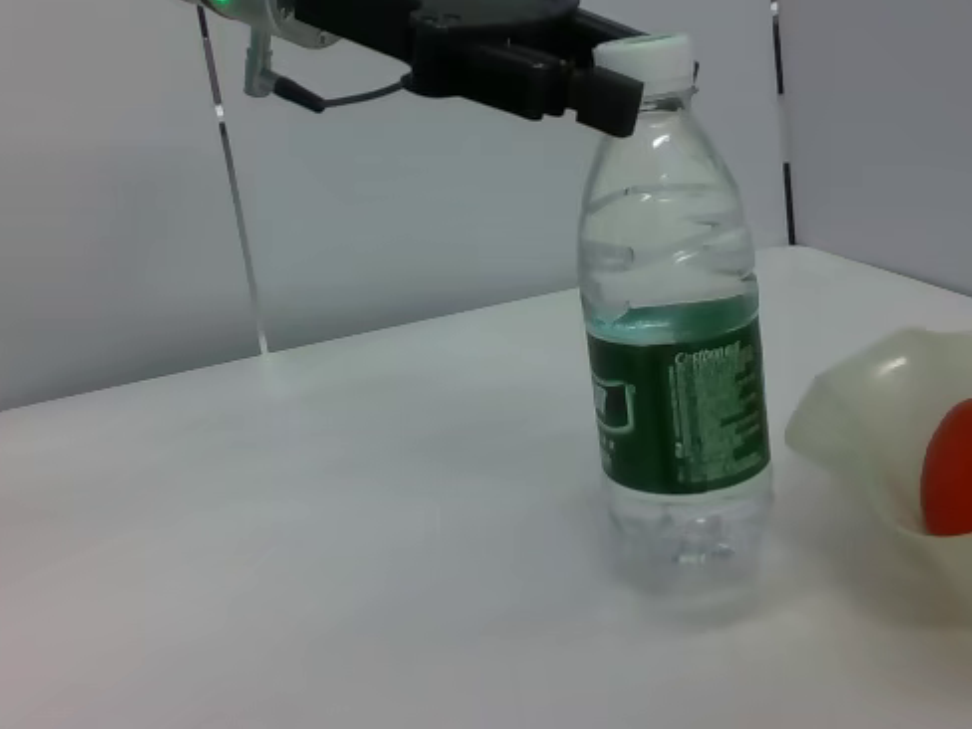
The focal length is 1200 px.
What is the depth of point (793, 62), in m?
0.872
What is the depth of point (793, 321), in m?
0.739
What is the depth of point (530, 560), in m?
0.482
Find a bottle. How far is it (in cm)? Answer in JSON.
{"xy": [664, 240], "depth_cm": 41.9}
